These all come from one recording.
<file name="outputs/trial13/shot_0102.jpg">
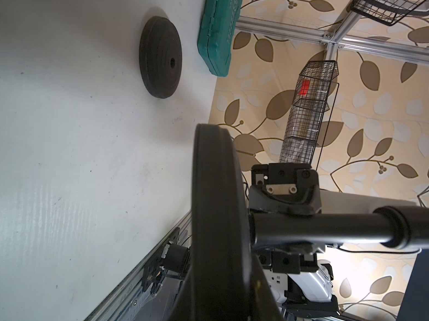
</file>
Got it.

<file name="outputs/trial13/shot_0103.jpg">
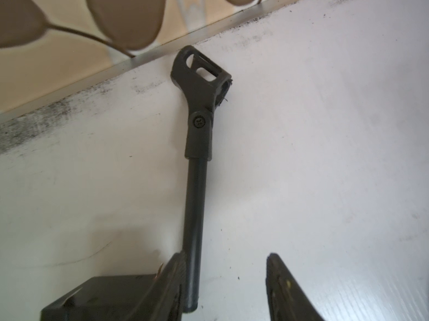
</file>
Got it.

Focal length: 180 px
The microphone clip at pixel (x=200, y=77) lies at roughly 16 cm from the camera.
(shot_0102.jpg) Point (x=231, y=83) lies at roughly 77 cm from the camera.
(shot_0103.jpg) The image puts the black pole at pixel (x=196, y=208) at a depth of 15 cm.
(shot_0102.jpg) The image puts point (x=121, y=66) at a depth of 23 cm.
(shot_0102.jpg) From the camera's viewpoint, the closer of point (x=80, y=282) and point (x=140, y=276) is point (x=80, y=282).
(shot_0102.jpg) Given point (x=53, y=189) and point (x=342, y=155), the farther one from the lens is point (x=342, y=155).
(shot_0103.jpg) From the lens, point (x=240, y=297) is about 15 cm away.
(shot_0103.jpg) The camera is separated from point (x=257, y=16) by 20 cm.
